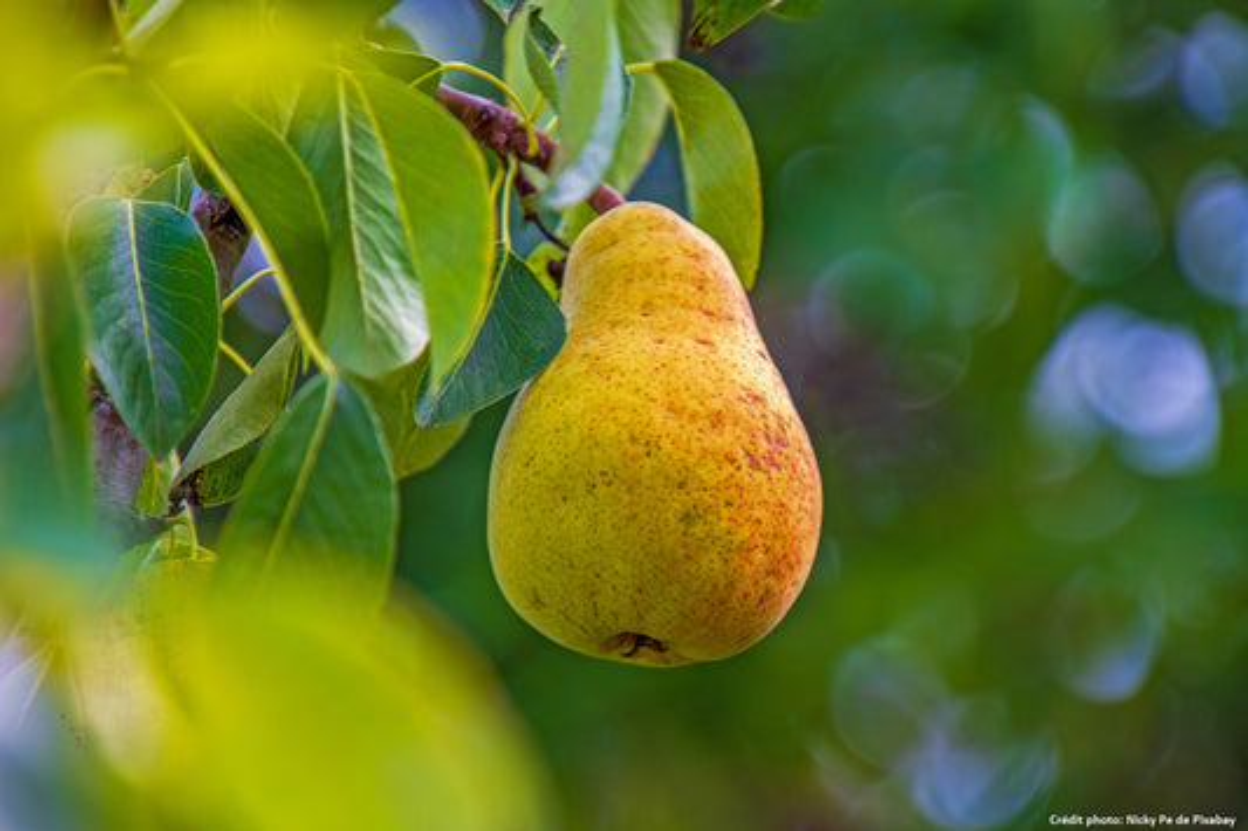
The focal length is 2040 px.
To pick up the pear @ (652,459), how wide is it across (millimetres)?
70 millimetres.
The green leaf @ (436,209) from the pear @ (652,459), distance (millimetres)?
93 millimetres.
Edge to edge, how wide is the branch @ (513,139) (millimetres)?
9 millimetres.
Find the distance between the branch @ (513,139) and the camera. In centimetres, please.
49.8 centimetres.
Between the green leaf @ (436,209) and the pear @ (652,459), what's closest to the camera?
The green leaf.
